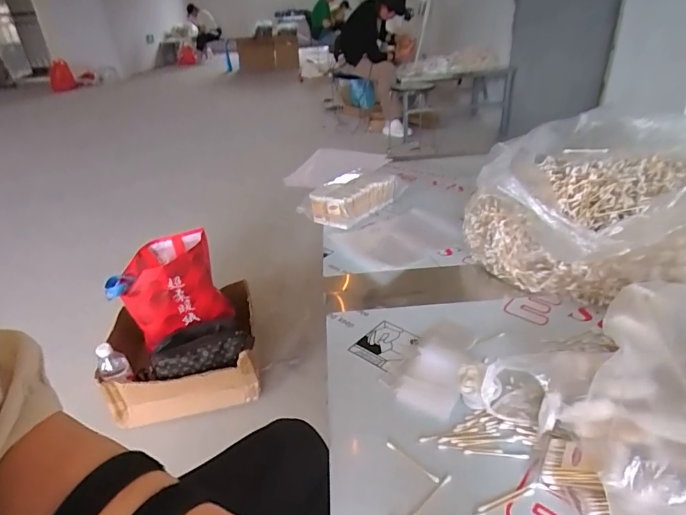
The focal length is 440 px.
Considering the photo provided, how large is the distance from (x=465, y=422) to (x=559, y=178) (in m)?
0.490

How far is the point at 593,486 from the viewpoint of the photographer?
1.413 ft

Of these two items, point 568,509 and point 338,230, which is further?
point 338,230

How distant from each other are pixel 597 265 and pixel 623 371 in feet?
0.889

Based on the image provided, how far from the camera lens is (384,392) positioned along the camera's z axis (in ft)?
1.902

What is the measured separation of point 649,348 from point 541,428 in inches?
5.82

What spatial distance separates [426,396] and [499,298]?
266 mm

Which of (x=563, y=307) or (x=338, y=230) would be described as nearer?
(x=563, y=307)

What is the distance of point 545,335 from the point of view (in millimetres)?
656

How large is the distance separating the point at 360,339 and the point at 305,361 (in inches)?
24.19

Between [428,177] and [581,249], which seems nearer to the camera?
[581,249]

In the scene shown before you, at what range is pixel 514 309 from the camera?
2.368 ft

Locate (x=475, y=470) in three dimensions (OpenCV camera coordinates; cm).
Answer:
(14.5, 23.4, 48.4)

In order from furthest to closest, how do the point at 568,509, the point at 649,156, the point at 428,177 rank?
the point at 428,177, the point at 649,156, the point at 568,509

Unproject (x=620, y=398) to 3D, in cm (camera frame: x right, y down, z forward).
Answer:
(29.1, 14.8, 46.2)

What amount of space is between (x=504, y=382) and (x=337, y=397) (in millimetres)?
222

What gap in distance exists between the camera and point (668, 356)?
474 millimetres

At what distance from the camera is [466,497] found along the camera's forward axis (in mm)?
457

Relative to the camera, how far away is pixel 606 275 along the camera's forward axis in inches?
26.73

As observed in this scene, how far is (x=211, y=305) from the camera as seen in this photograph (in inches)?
48.51

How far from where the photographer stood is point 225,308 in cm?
128.0

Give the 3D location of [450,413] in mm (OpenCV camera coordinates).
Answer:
(133, 194, 547)

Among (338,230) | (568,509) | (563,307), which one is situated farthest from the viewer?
(338,230)
